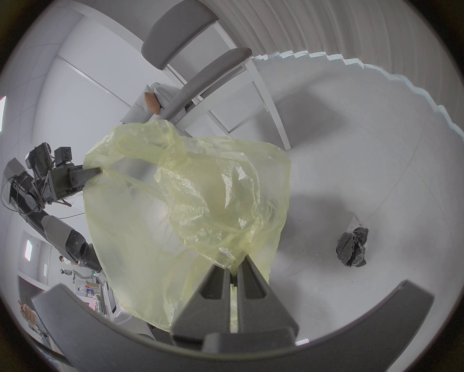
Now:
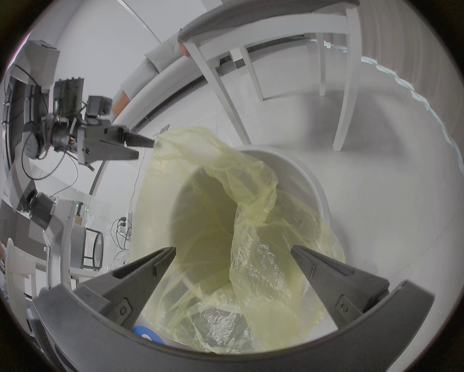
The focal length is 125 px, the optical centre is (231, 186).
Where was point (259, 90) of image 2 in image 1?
[223, 127]
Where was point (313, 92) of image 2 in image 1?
[262, 111]
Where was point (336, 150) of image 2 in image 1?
[287, 149]
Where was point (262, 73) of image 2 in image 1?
[221, 108]
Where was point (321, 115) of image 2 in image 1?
[271, 128]
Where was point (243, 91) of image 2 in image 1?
[212, 129]
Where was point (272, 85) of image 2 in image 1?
[231, 117]
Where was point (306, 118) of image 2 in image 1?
[262, 135]
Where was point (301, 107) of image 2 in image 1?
[256, 127]
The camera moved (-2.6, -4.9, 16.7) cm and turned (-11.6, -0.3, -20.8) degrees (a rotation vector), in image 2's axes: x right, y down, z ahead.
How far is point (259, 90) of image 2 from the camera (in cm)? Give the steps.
Same point in image 1: (223, 127)
Lens distortion: too large to triangulate
Depth by eye ≈ 56.3 cm
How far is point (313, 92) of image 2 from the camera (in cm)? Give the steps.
Same point in image 1: (262, 111)
Lens distortion: too large to triangulate
Depth by eye ≈ 49.2 cm
